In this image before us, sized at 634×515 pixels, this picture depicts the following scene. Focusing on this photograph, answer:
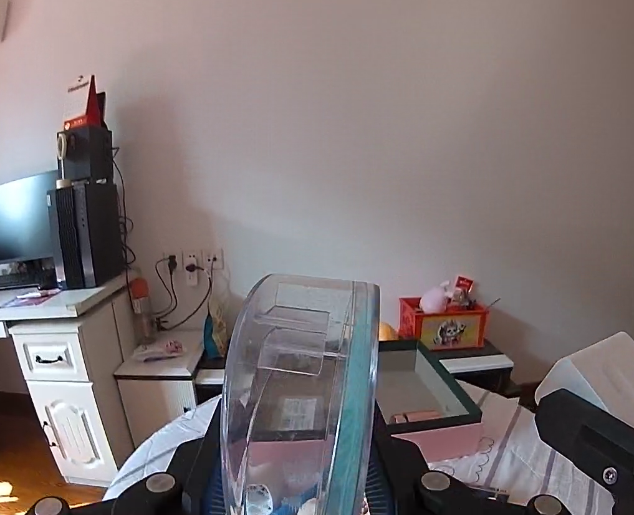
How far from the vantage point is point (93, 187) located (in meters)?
1.14

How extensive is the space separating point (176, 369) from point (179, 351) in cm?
10.9

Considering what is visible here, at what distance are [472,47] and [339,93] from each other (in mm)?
688

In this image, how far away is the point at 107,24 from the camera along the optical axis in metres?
1.30

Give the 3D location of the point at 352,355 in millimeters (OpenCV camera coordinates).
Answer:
(8, 22, 85)

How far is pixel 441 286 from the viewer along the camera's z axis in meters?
1.47

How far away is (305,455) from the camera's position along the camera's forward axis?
0.07m

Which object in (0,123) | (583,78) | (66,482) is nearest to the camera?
(66,482)

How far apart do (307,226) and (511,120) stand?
105.8cm

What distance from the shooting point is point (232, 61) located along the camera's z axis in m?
1.39

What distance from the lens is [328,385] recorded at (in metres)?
0.08

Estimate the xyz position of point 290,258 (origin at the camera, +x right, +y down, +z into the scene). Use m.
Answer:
(-0.105, 0.003, 1.512)

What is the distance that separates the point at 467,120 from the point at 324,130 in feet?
2.04

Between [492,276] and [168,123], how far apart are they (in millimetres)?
1514

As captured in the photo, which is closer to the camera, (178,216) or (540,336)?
(178,216)

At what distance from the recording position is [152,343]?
1.35m

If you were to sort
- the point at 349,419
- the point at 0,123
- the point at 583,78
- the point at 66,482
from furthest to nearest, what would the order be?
the point at 583,78, the point at 0,123, the point at 66,482, the point at 349,419

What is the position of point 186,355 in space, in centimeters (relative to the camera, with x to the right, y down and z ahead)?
(-45.6, 33.3, 125.1)

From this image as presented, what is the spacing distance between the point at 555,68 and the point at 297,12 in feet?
4.15

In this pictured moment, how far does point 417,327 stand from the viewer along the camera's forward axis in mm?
1380

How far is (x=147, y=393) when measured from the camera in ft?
3.79

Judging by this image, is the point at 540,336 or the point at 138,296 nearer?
the point at 138,296

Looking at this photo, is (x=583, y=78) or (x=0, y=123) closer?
(x=0, y=123)
